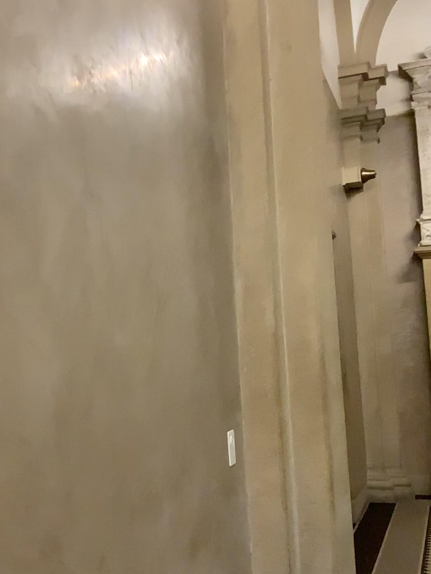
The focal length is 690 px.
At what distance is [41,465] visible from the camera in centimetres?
159

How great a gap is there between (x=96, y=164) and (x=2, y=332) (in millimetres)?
687

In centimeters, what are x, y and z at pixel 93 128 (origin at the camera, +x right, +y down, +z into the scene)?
(-35, -46, 198)

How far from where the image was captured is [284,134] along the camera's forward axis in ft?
11.1

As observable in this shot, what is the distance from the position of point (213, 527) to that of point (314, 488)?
78cm

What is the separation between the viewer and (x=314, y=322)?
3418mm

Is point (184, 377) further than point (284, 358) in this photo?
No

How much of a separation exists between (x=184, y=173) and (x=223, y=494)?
1.35 meters

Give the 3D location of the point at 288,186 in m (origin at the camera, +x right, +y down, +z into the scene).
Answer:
(0.35, -0.48, 3.37)

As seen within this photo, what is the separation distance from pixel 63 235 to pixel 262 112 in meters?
1.80

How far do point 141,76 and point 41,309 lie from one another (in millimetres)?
1075

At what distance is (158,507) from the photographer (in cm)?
222

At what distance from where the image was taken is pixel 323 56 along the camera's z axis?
11.8ft

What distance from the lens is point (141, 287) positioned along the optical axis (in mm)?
2223

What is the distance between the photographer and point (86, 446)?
1.80 metres

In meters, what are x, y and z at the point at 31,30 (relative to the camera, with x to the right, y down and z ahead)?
(-0.46, -0.64, 1.70)

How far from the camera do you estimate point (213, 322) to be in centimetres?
296

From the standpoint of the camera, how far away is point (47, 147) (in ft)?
5.69

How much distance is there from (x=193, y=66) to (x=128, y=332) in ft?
4.55
